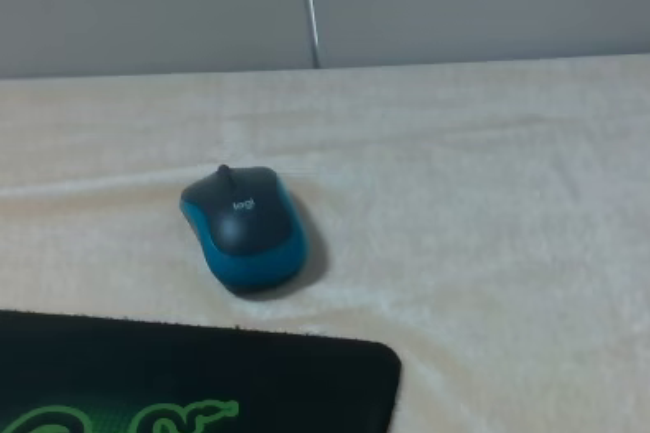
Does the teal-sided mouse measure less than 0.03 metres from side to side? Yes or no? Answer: No.
